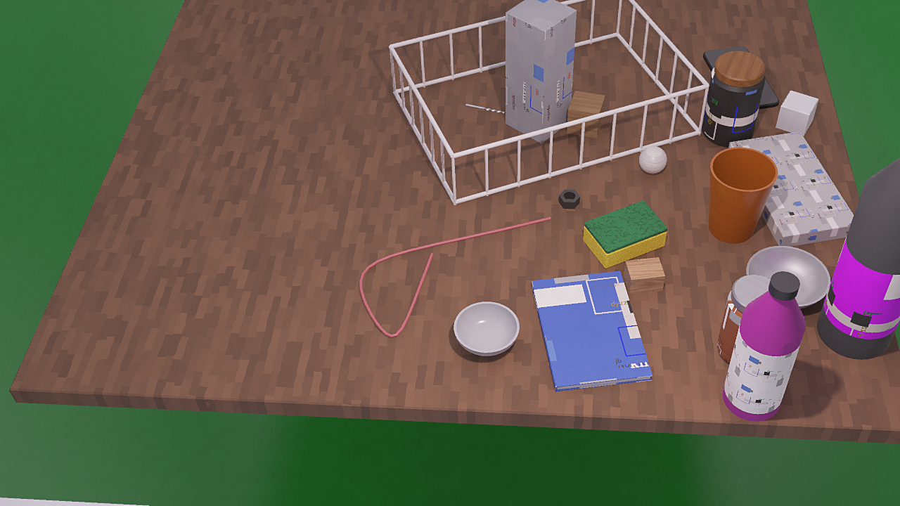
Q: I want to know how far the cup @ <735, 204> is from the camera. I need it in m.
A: About 1.36 meters from the camera.
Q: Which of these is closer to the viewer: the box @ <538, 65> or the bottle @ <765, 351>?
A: The bottle is closer to the camera.
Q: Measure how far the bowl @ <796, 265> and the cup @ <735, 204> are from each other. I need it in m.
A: It's about 0.12 meters.
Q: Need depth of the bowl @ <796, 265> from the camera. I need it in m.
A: It's 1.37 meters away.
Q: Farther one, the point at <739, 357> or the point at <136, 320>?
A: The more distant is the point at <136, 320>.
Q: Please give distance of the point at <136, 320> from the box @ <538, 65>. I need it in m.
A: Estimated: 0.65 meters.
